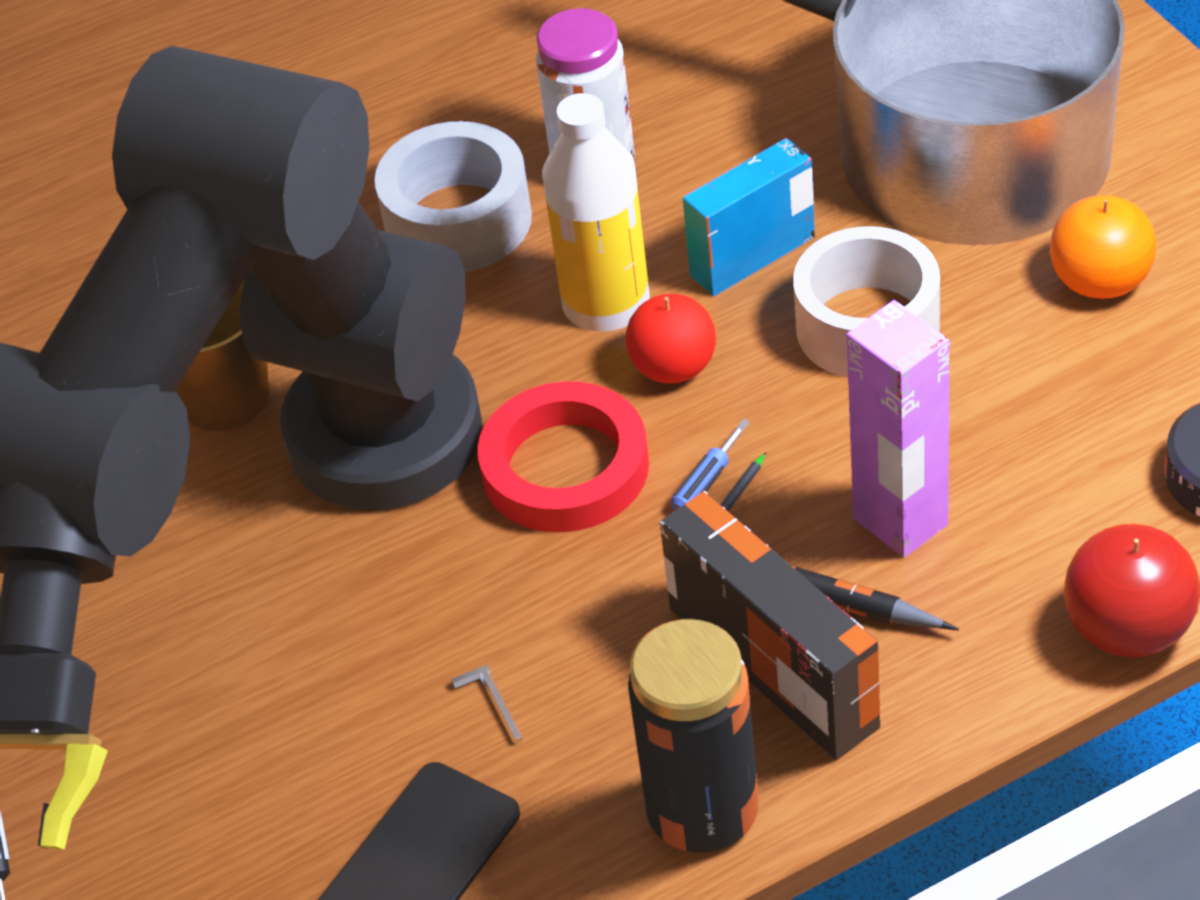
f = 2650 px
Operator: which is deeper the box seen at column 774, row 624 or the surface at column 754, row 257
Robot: the surface at column 754, row 257
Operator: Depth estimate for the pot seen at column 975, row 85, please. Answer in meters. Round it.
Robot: roughly 2.0 metres
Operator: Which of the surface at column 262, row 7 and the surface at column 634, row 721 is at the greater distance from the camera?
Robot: the surface at column 262, row 7
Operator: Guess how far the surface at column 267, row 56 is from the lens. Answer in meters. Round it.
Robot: roughly 2.1 metres
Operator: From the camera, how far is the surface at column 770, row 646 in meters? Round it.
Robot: roughly 1.6 metres
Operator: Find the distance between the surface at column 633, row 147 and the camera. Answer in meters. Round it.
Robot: roughly 1.9 metres
